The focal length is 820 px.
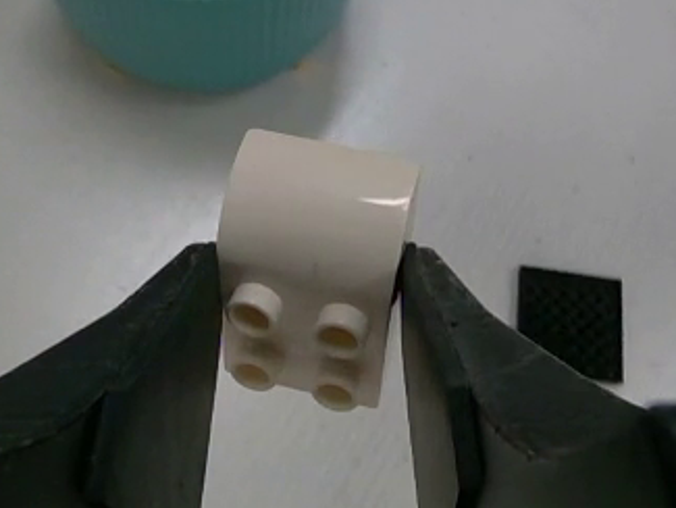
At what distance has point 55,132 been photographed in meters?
0.372

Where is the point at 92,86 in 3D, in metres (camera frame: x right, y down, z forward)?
(-0.117, -0.080, 0.381)

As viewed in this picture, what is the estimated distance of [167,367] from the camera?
104 millimetres

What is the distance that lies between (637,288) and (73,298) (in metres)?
0.253

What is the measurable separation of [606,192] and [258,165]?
29.3 cm

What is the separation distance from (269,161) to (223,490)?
0.228 meters

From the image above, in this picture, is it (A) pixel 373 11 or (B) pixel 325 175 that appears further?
(A) pixel 373 11

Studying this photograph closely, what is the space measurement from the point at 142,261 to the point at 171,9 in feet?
0.374

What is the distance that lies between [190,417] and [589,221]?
12.03 inches

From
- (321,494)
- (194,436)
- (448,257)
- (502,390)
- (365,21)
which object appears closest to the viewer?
(502,390)

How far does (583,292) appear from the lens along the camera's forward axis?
37.2cm

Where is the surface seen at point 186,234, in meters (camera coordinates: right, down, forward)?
(-0.068, -0.009, 0.364)

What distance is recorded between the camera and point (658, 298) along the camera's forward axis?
0.379 meters

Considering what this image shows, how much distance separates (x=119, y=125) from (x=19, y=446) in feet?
1.092

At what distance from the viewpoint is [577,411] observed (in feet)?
0.247

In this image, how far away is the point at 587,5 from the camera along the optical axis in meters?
0.425

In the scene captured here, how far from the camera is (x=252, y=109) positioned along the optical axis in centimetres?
38.6

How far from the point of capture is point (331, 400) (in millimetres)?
153

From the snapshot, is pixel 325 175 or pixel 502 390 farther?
pixel 325 175

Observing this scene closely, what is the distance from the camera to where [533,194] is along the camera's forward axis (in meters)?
0.388

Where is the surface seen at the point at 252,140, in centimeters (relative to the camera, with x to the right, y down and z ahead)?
(-1.5, -2.0, 14.0)

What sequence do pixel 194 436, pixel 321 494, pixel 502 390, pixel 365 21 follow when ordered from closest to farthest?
pixel 502 390
pixel 194 436
pixel 321 494
pixel 365 21

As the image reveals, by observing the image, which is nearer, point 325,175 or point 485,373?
point 485,373
